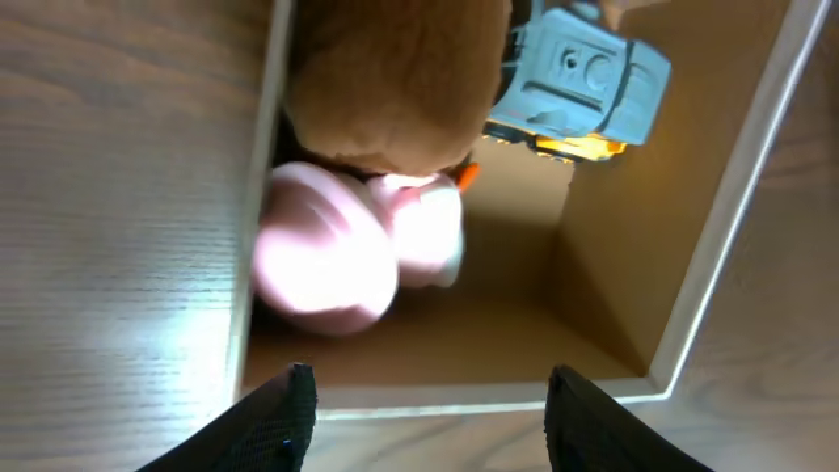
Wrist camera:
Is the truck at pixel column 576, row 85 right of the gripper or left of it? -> Right
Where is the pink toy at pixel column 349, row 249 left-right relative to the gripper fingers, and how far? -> Left 2.4 centimetres
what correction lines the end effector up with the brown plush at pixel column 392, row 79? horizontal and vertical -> Left 0.8 centimetres, up 5.8 centimetres
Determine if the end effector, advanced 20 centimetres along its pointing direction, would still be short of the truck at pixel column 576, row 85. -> No
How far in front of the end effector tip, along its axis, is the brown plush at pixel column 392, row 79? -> 6.6 centimetres
